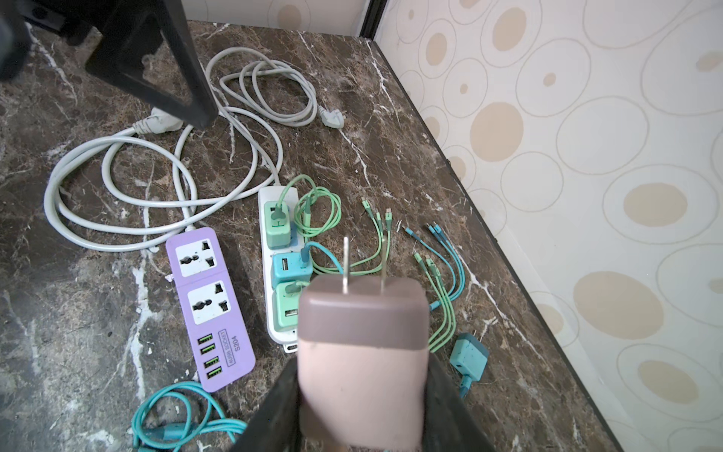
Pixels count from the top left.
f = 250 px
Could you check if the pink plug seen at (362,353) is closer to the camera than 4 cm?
nope
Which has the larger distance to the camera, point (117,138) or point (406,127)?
point (406,127)
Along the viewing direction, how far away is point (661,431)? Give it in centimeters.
about 39.0 cm
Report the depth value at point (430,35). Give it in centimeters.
about 56.2 cm
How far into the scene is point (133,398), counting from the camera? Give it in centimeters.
about 23.8 cm
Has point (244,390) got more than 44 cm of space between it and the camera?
nope
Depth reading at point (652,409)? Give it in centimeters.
about 39.4 cm
